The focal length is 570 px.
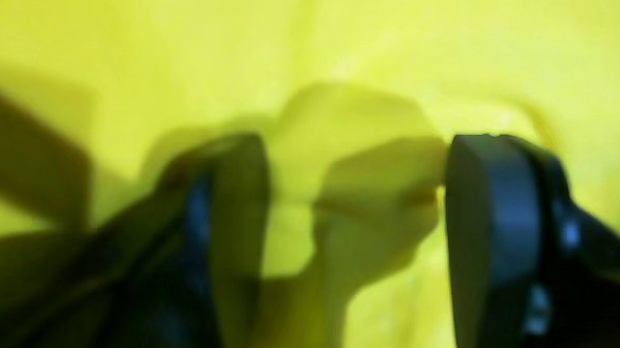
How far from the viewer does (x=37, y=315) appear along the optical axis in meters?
0.069

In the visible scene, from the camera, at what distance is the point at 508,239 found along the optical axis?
0.262 ft

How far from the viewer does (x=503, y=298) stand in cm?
8.1

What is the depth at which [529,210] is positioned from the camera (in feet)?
0.263
